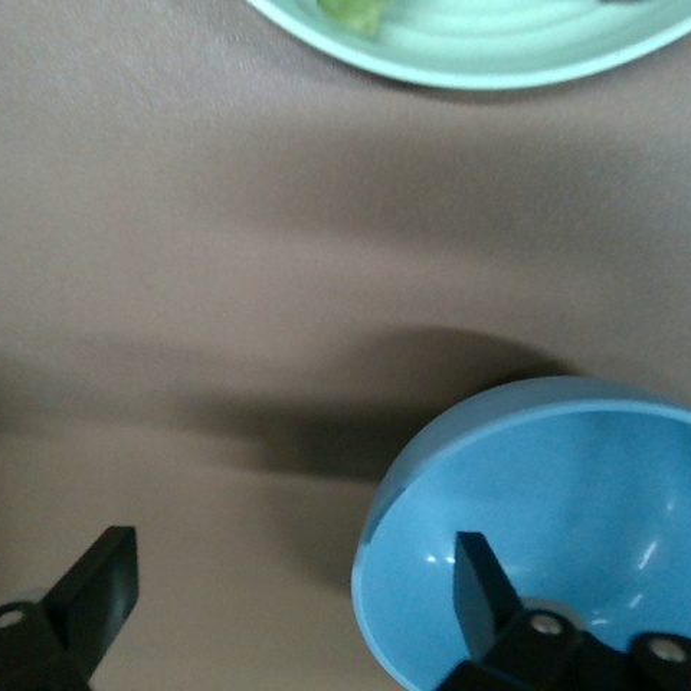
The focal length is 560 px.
> 3 centimeters forward along the gripper axis — would that still leave it short of the blue bowl at (622,507)? Reply YES or NO.
YES
> In the robot's wrist image, does the tool tip move up or down to aim at the green bowl at (452,43)?
up
> Is the green bowl at (452,43) positioned to the left or right of the gripper in this frame?
right
> For this frame, decide whether the end effector is aligned with the blue bowl at (622,507) to within 5 centimeters. Reply YES or NO.
NO
